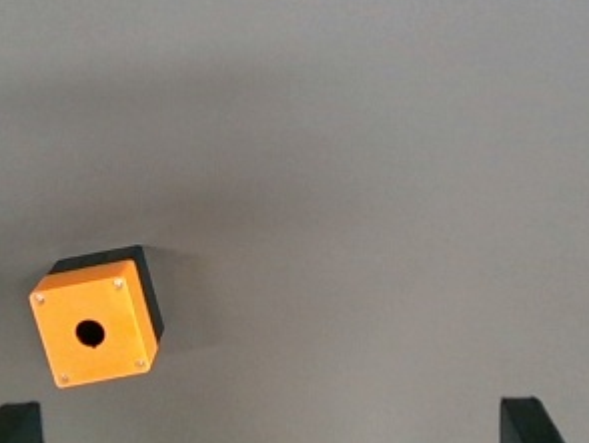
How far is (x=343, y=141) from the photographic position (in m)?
0.587

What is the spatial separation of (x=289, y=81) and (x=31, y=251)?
245mm

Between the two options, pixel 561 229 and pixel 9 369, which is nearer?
pixel 561 229

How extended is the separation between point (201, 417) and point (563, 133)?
1.229ft

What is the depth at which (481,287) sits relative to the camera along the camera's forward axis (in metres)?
0.625

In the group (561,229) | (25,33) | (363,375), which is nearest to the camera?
(25,33)

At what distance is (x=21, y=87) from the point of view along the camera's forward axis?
579 millimetres

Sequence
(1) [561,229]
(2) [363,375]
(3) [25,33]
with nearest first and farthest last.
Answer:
(3) [25,33], (1) [561,229], (2) [363,375]

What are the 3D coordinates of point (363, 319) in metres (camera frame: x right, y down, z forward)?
(0.056, 0.078, 0.637)

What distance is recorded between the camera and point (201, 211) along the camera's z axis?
0.609 meters

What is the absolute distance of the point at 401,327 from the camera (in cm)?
63.9

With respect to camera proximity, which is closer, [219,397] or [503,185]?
[503,185]

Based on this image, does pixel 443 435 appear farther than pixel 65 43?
Yes

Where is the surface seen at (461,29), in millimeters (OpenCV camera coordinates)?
(124, -142, 557)

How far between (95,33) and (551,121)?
0.348 metres

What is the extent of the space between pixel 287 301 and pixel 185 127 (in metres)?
0.162

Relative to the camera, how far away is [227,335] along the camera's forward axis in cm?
64.4

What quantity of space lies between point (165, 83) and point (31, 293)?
180 mm

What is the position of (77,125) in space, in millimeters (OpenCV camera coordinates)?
(-164, -73, 588)

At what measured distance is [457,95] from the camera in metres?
0.573

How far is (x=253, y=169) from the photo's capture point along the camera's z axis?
596mm

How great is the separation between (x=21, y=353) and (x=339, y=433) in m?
0.271

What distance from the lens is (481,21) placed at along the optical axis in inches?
21.83
